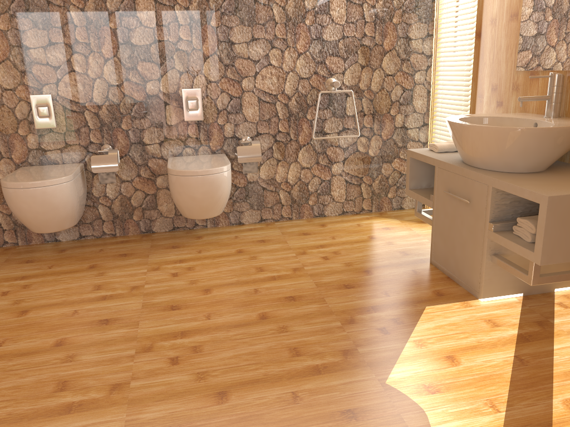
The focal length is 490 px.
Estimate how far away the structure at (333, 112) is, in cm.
325.2
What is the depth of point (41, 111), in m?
2.944
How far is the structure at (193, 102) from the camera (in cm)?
311.7
